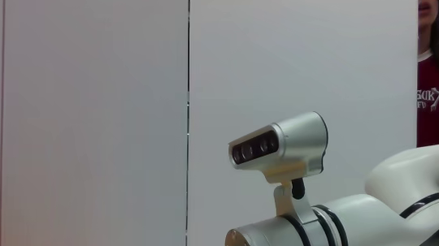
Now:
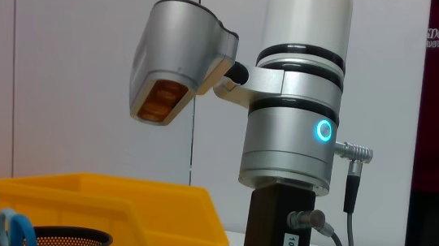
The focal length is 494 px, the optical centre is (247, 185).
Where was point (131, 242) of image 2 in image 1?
out of view
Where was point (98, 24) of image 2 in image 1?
[87, 113]
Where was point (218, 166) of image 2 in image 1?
[214, 244]
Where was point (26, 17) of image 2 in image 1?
[13, 113]
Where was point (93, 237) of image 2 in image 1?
out of view
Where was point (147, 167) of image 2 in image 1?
out of view
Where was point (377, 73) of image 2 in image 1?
[370, 143]
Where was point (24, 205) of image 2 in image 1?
out of view
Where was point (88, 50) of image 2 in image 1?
[77, 140]
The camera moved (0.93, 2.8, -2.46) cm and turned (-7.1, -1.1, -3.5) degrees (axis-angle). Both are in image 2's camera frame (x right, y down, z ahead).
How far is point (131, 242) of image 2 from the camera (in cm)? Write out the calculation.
Match in image 1: out of view, so can't triangulate
Estimated depth ≈ 45.0 cm
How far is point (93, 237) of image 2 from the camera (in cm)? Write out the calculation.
Match in image 1: out of view, so can't triangulate
Estimated depth ≈ 39.6 cm
